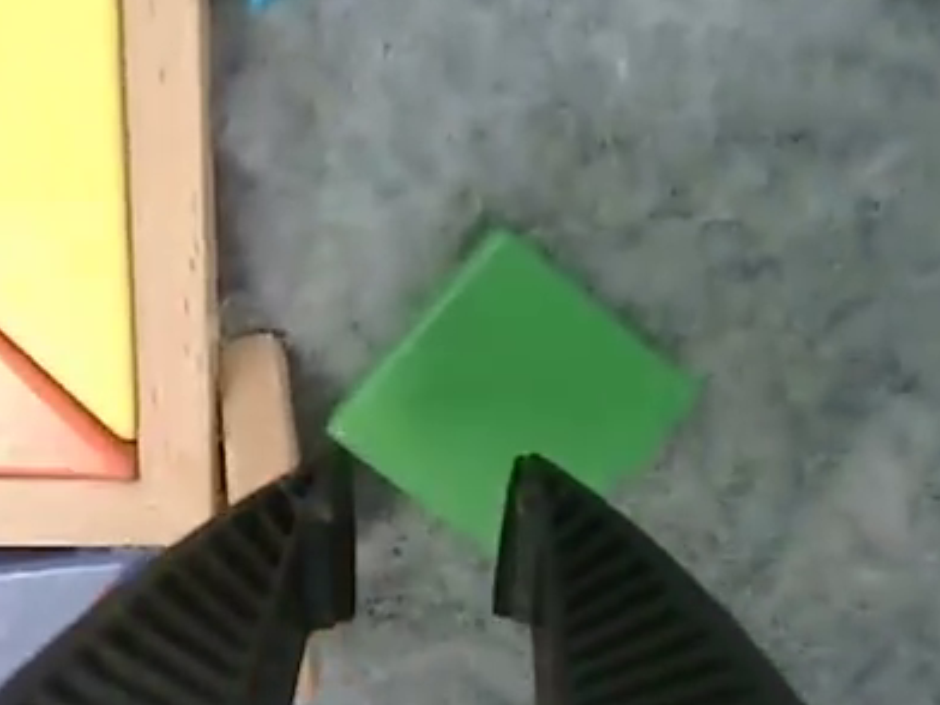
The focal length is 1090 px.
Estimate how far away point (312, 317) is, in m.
0.146
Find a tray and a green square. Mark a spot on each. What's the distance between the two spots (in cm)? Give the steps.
Tray: at (164, 101), depth ≈ 12.9 cm
Green square: at (516, 370), depth ≈ 14.0 cm
Gap across the image ≈ 5.4 cm
Depth gap = 14.0 - 12.9 = 1.1 cm
Straight-line distance = √(gap across the image² + depth gap²) = √(5.4² + 1.1²) = 5.5 cm
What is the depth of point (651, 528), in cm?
15.3
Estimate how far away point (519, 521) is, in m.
0.119
